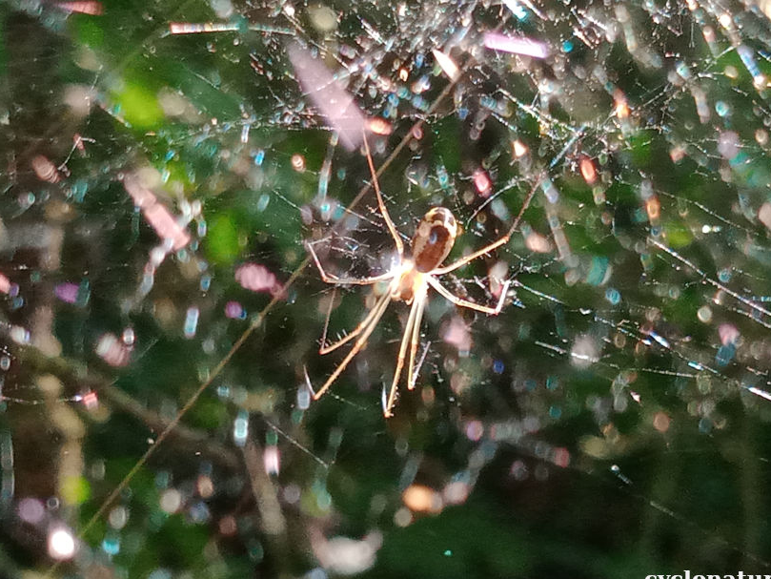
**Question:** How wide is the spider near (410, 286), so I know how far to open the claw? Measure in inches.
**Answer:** about 0.4 inches

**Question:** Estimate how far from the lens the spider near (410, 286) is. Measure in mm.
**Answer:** about 46 millimeters

